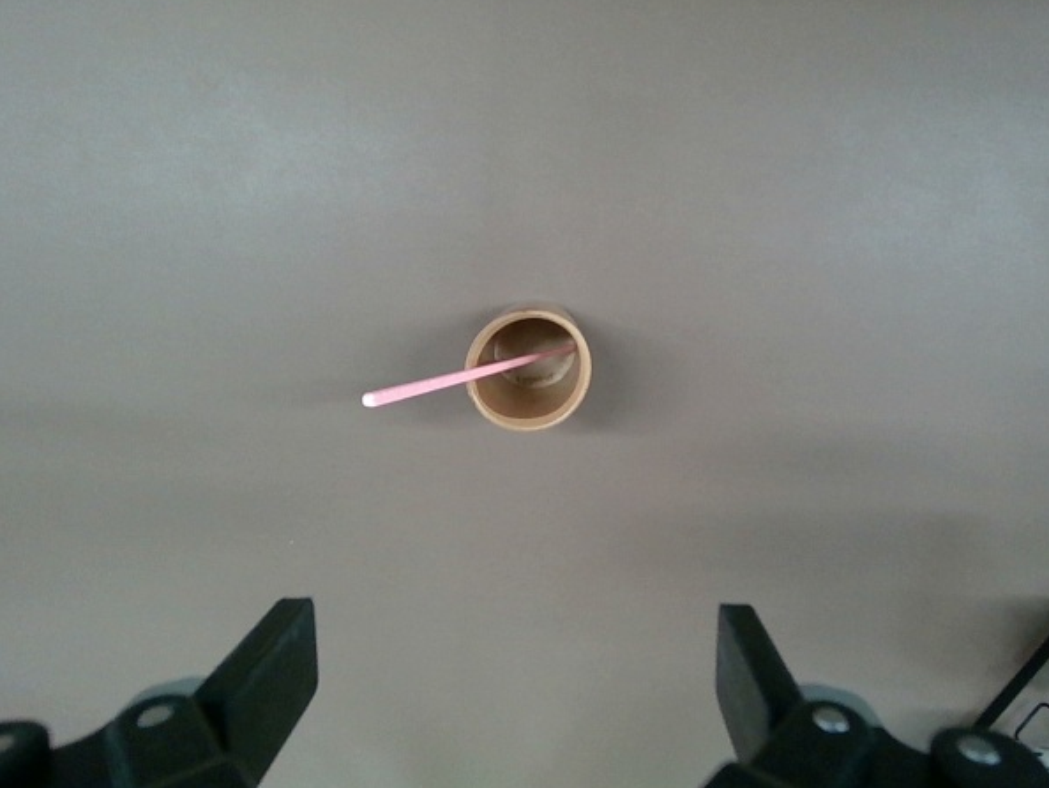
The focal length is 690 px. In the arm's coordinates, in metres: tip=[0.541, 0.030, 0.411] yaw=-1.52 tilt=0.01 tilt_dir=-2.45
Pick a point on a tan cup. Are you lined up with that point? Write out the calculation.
Tan cup: pixel (521, 403)
Where the gripper would land: (547, 385)
Offset right in the image: about -0.018 m
Offset up in the image: about -0.007 m
Image right, in the arm's axes = (cos(yaw), sin(yaw)) = (cos(-1.52), sin(-1.52)) = (0.051, -0.999)
Image up, in the arm's axes = (-sin(yaw), cos(yaw)) = (0.999, 0.051)
Move = offset right * image right + offset up * image up = -0.018 * (0.051, -0.999) + (-0.007) * (0.999, 0.051) = (-0.008, 0.018) m
Target = tip + move = (0.541, 0.030) + (-0.008, 0.018) = (0.533, 0.048) m
Length of the move = sqrt((-0.008)^2 + 0.018^2) = 0.01970 m
Lined up (within 0.02 m)? 0.01970 < 0.02, so yes
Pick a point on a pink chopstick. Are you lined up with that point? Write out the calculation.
Pink chopstick: pixel (399, 393)
Where the gripper would land: (547, 385)
Offset right in the image: about -0.079 m
Offset up in the image: about 0.022 m
Image right, in the arm's axes = (cos(yaw), sin(yaw)) = (cos(-1.52), sin(-1.52)) = (0.051, -0.999)
Image up, in the arm's axes = (-sin(yaw), cos(yaw)) = (0.999, 0.051)
Move = offset right * image right + offset up * image up = -0.079 * (0.051, -0.999) + 0.022 * (0.999, 0.051) = (0.018, 0.080) m
Target = tip + move = (0.541, 0.030) + (0.018, 0.080) = (0.559, 0.110) m
Length of the move = sqrt(0.018^2 + 0.080^2) = 0.082 m
Lined up (within 0.02 m)? 0.082 >= 0.02, so no
